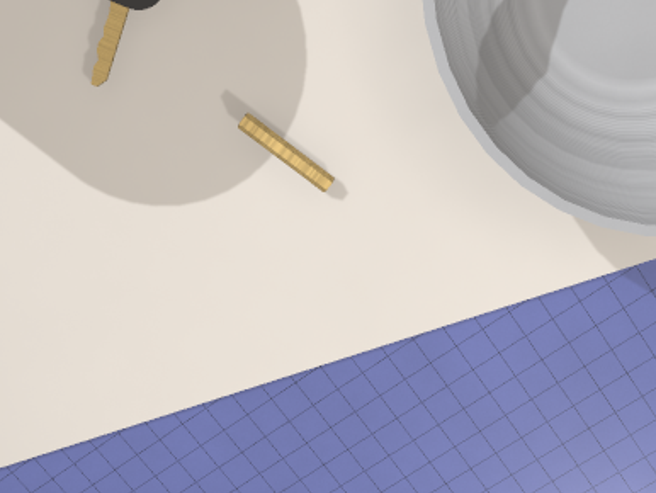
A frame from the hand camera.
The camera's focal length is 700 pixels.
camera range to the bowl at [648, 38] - 8.7 inches
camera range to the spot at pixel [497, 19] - 8.4 inches
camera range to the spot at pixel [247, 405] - 9.9 inches
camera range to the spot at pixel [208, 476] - 10.2 inches
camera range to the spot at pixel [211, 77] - 8.9 inches
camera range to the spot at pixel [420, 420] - 10.0 inches
